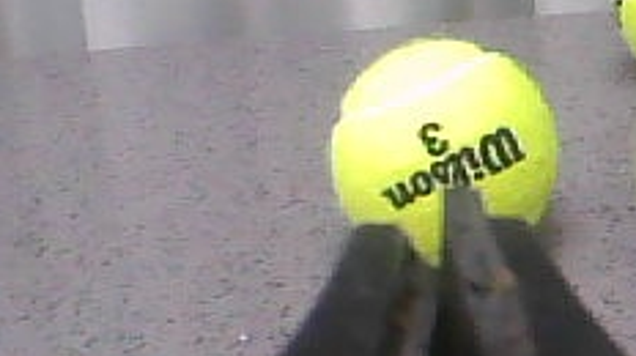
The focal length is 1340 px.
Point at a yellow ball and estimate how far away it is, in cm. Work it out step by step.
Pixel: (439, 116)
Edges: (336, 185), (545, 103)
Size in the image = √((545 - 336)² + (185 - 103)²) = 225 px
Actual size ≈ 6.5 cm
Depth = focal length × actual size / size in the image = 1340 × 6.5 / 225 = 38.7 cm
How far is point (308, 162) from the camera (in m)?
0.498
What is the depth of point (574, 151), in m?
0.482
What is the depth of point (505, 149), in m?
0.376
